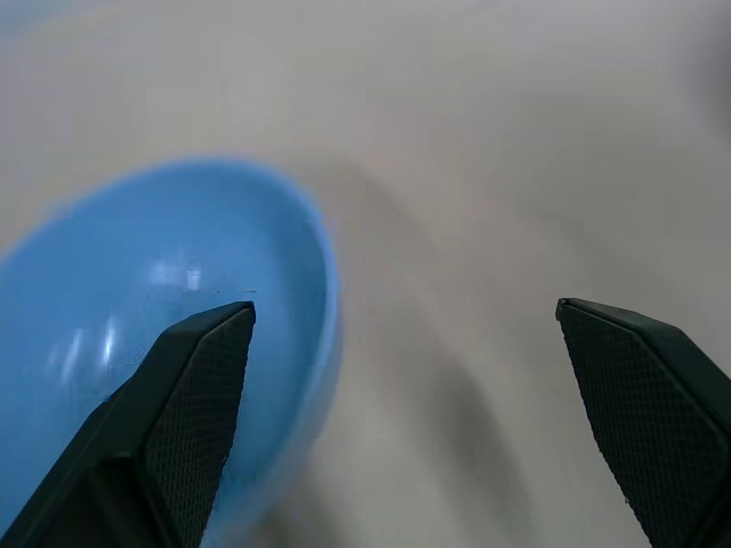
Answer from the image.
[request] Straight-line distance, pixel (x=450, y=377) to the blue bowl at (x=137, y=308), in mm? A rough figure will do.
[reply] Looks like 130 millimetres.
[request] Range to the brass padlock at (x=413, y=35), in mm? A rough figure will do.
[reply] I'd need a view that shows the brass padlock, and this one doesn't.
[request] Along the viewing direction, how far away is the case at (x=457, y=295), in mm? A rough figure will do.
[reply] I don't see the case anywhere in the frame.
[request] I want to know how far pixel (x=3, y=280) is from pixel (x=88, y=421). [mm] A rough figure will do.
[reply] ~151 millimetres
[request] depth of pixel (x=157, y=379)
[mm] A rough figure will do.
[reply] Its depth is about 66 millimetres.
